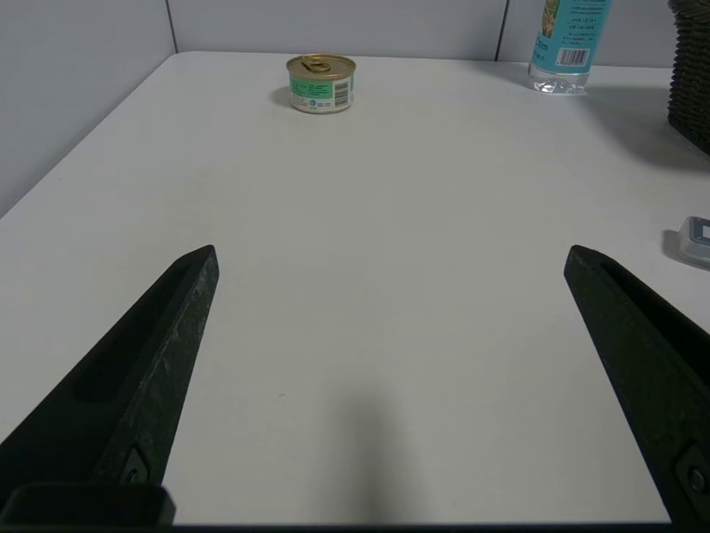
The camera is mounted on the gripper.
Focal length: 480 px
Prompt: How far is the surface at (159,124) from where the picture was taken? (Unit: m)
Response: 0.466 m.

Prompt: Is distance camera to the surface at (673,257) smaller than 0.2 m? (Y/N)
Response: N.

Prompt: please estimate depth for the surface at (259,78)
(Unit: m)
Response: 0.574 m.

